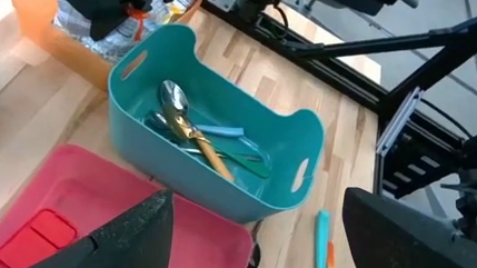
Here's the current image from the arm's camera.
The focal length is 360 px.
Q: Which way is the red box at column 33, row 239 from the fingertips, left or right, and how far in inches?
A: 7.4 to the left
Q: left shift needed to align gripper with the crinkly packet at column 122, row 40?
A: Yes
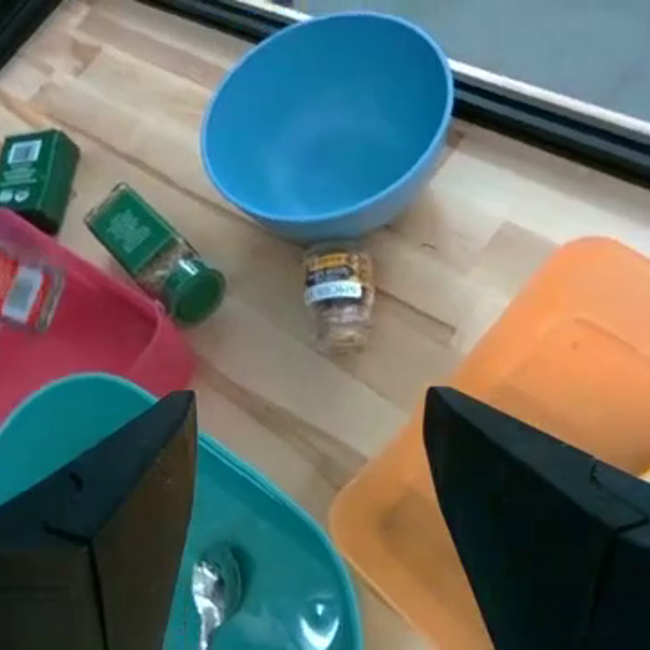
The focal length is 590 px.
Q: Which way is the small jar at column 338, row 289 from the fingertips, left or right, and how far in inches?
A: 1.1 to the right
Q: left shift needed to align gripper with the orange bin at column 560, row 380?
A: No
